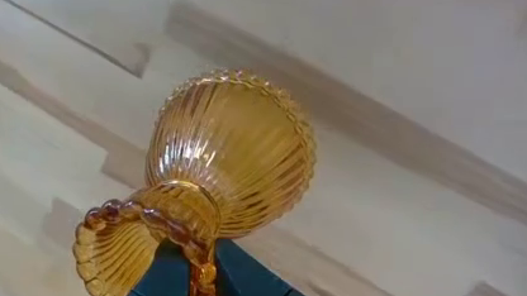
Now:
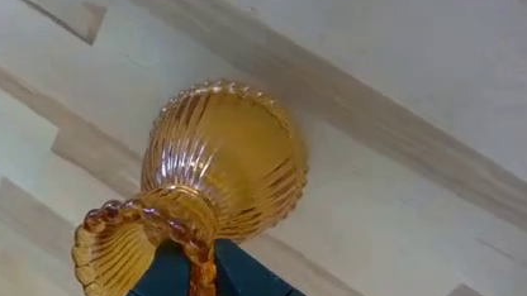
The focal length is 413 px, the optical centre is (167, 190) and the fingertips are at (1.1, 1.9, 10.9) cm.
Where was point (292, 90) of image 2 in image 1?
[310, 105]
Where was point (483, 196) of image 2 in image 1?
[496, 200]
